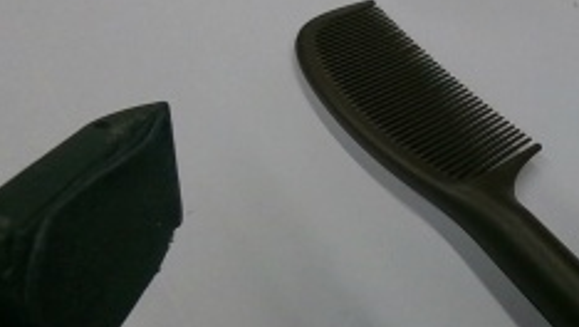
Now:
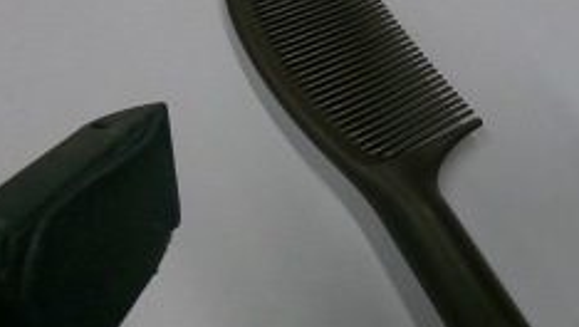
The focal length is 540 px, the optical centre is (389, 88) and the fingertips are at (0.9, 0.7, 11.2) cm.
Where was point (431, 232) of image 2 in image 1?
[520, 233]
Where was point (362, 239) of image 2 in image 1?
[451, 251]
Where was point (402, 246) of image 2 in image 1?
[491, 250]
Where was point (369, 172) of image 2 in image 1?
[454, 192]
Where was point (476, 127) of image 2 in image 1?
[537, 151]
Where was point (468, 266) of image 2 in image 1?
[560, 257]
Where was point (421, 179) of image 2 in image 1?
[501, 194]
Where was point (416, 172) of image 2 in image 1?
[495, 189]
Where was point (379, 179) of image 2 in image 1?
[465, 197]
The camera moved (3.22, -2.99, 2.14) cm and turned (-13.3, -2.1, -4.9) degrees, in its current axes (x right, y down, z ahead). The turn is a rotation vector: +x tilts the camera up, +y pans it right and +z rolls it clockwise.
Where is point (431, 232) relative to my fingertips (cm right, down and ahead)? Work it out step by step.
Same point in image 1: (520, 233)
Lens distortion: small
Corrected for the turn = (520, 233) rotated by (13.3, 2.1, 4.9) degrees = (529, 116)
Parallax in y = 116 - 232 = -116 px
Pixels from centre = 116 - 88 = 28 px
Depth = (focal length * move down - pixels from centre * move ahead) / parallax = (540 * (-2.99) - 28 * 2.14) / (-116) = (-1614.6 - 59.92) / (-116) = -1674.52 / (-116) = 14.4 cm
Right of the camera = (x - centre x) * depth / focal length = (431 - 389) * 14.4 / 540 = 1.1 cm
Down from the camera = (y - centre y) * depth / focal length = (232 - 88) * 14.4 / 540 = 3.8 cm
From the fingertips = (right, down, depth) - fingertips = (1.1, 3.8, 14.4) - (0.9, 0.7, 11.2) = (0.2, 3.1, 3.2) cm
If I closed now, would that point be between the fingertips? no
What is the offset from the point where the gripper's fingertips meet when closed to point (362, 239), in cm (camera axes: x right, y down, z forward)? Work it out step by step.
Same point in image 1: (451, 251)
Lens distortion: small
Corrected for the turn = (451, 251) rotated by (13.3, 2.1, 4.9) degrees = (460, 127)
Parallax in y = 127 - 239 = -112 px
Pixels from centre = 127 - 88 = 39 px
Depth = (focal length * move down - pixels from centre * move ahead) / parallax = (540 * (-2.99) - 39 * 2.14) / (-112) = (-1614.6 - 83.46) / (-112) = -1698.06 / (-112) = 15.2 cm
Right of the camera = (x - centre x) * depth / focal length = (362 - 389) * 15.2 / 540 = -0.8 cm
Down from the camera = (y - centre y) * depth / focal length = (239 - 88) * 15.2 / 540 = 4.3 cm
From the fingertips = (right, down, depth) - fingertips = (-0.8, 4.3, 15.2) - (0.9, 0.7, 11.2) = (-1.7, 3.6, 4.0) cm
If I closed now, would that point be between the fingertips? no
